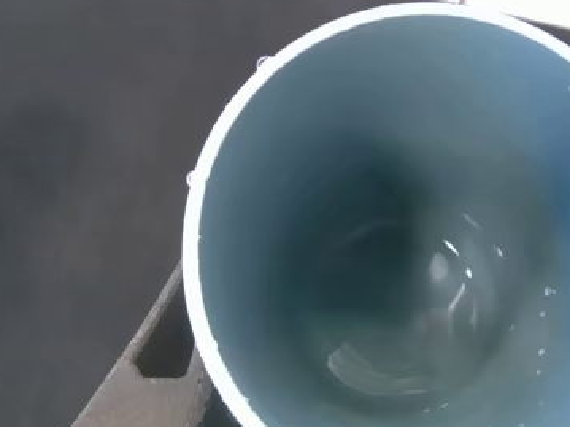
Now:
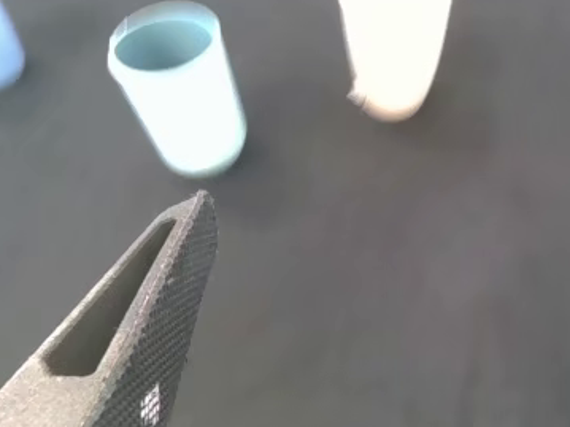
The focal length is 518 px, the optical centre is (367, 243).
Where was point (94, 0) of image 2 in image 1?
[75, 90]
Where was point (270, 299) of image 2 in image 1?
out of view
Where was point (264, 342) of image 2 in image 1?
out of view
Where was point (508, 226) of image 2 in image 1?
out of view
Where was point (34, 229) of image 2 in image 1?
out of view
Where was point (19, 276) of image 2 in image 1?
out of view
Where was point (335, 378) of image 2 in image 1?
out of view
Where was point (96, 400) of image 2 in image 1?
on the gripper
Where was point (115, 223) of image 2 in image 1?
out of view
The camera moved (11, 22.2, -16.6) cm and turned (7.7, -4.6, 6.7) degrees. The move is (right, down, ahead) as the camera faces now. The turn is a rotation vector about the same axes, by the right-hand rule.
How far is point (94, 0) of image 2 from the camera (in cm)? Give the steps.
Match in image 1: (75, 90)
Lens distortion: small
Without the rotation = (75, 90) rotated by (-7.7, 4.6, -6.7) degrees = (123, 198)
Shift in y = 198 - 0 = 198 px
Pixels from centre = 198 - 243 = -45 px
Depth = (focal length * move down - pixels from centre * move ahead) / shift = (518 * 22.2 - (-45) * (-16.6)) / 198 = (11499.6 - 747) / 198 = 10752.6 / 198 = 54.3 cm
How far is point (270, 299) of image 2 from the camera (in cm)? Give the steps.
Match in image 1: out of view, so can't triangulate
Depth by eye ≈ 34.9 cm
